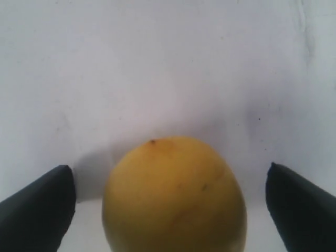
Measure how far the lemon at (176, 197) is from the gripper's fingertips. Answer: 3.9 cm
